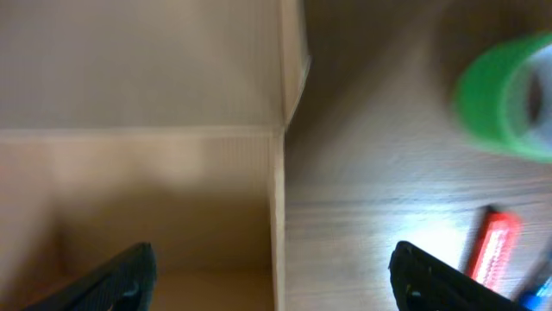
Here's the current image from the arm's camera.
axial distance tip to the green tape roll at pixel column 512, row 68:
12 cm
L/R offset from the fingertips to the green tape roll at pixel column 512, row 68:
16 cm right
Cam view up-or-down from the tool axis for the green tape roll at pixel column 512, row 68:
up
